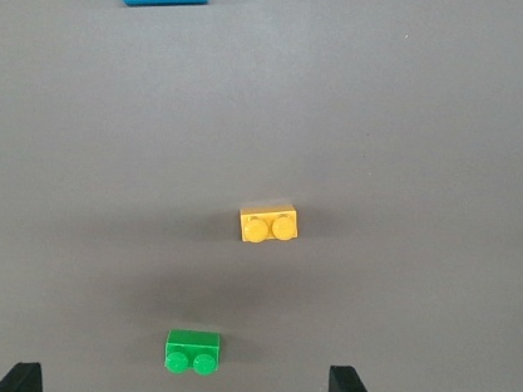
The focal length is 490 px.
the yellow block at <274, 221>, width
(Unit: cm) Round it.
4 cm

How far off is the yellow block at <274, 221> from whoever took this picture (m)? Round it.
0.54 m

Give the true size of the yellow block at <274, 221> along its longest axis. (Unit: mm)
61 mm

